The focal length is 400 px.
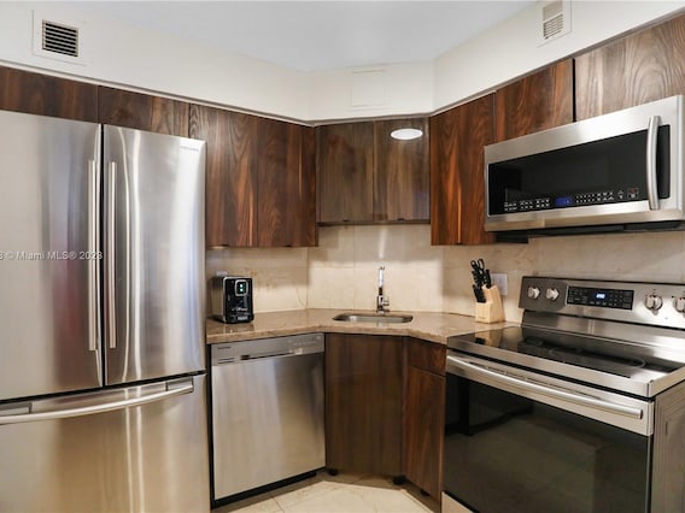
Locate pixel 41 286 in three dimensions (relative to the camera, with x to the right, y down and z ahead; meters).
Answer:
(-1.09, 0.11, 1.41)

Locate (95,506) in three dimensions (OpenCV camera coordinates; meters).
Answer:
(-0.95, 0.97, 1.51)

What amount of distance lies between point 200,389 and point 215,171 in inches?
45.8

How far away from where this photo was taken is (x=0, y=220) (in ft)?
4.46

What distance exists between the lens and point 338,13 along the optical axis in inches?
76.1

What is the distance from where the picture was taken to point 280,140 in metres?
2.43

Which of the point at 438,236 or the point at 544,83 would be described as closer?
the point at 544,83

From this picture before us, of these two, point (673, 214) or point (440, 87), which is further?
point (440, 87)

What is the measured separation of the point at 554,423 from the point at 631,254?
0.84 metres

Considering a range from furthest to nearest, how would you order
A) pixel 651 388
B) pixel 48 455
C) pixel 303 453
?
pixel 303 453, pixel 48 455, pixel 651 388

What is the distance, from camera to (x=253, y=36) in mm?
2123

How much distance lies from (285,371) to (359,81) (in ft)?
5.83

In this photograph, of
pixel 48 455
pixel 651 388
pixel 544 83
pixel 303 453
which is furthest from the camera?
pixel 303 453

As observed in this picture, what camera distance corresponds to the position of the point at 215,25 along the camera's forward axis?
2017mm

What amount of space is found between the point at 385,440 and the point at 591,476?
1.02 m

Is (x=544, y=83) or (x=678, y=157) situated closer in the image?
(x=678, y=157)

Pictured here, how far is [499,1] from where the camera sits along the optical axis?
6.06 ft

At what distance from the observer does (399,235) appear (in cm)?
273

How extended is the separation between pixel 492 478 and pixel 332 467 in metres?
0.90

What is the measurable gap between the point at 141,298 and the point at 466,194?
1.65 meters

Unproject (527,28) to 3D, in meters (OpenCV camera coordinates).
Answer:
(0.87, -1.07, 1.88)

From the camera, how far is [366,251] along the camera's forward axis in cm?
279

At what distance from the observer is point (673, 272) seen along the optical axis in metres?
1.60
